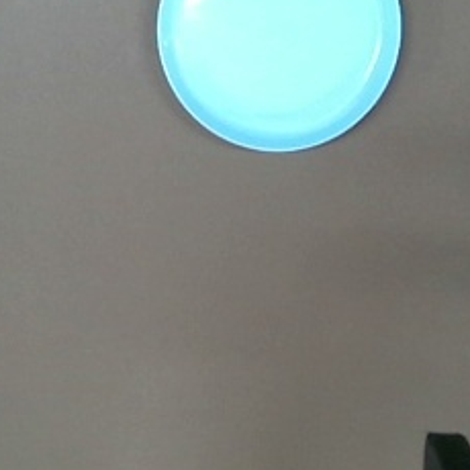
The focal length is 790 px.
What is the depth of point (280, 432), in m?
0.682
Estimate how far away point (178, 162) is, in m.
0.644
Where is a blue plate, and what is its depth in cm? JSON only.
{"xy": [278, 27], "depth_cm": 61.5}
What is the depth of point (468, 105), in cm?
62.6
